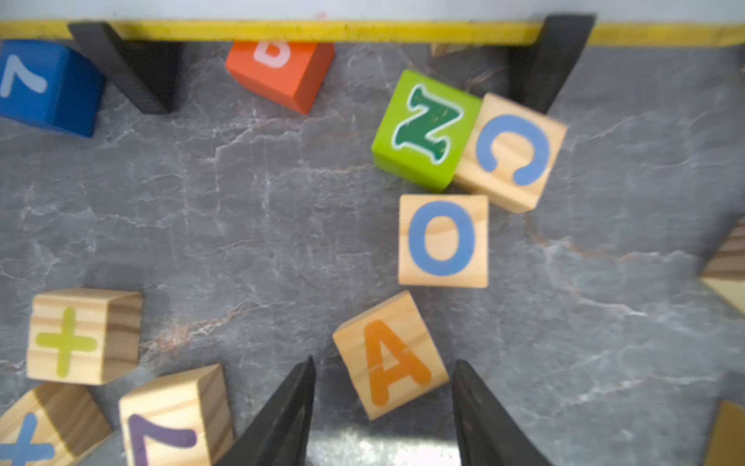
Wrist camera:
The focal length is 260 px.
Question: In the real world, how wide is the block?
Answer: 1.2in.

Question: the depth at the block?
Answer: 3.5in.

